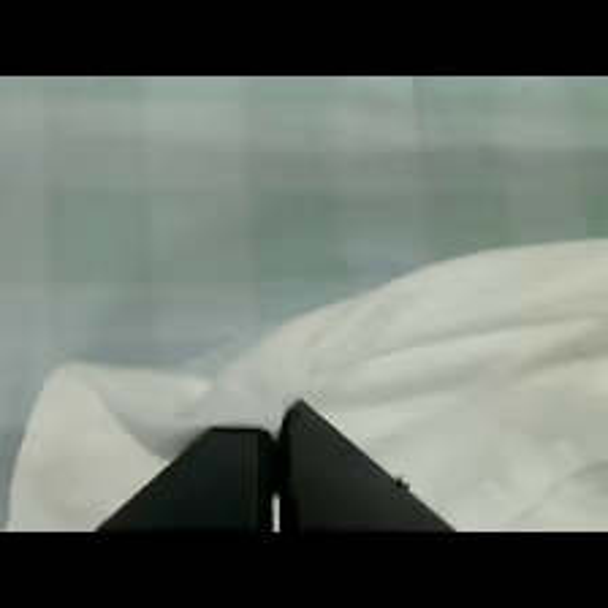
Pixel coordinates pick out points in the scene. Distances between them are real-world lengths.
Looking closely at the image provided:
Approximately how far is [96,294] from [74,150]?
0.191 feet

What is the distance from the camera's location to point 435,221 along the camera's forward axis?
28.3cm

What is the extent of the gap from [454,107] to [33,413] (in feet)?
0.725

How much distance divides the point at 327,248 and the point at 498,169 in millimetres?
91

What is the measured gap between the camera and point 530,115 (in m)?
0.304

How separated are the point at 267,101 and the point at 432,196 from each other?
3.24 inches

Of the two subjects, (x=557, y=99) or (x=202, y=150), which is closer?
(x=202, y=150)

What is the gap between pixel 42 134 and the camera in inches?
9.97

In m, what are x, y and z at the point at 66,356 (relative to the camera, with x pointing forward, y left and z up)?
(0.241, 0.080, -0.016)

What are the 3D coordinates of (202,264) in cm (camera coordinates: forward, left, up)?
(25.8, 3.2, 2.0)

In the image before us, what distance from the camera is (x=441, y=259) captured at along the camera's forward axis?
28.0 cm

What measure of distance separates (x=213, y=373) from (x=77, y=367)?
51 mm

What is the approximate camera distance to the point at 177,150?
0.264m

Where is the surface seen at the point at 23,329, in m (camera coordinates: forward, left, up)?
(0.239, 0.096, -0.006)

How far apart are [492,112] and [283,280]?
5.10 inches

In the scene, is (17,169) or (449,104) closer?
(17,169)

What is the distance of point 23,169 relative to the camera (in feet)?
0.818

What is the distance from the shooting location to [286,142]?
27.5cm

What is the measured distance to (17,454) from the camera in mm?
234

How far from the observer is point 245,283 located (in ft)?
0.854

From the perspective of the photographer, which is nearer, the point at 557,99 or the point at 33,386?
the point at 33,386
